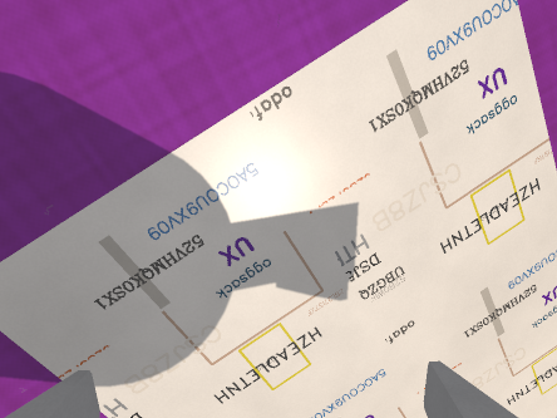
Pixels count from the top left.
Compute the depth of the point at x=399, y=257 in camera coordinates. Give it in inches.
7
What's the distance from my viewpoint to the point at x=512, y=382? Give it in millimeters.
208
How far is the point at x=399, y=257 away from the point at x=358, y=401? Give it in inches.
3
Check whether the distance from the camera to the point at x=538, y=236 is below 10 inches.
Yes.
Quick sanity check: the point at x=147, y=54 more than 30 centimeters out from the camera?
No.
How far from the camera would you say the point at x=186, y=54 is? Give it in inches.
5
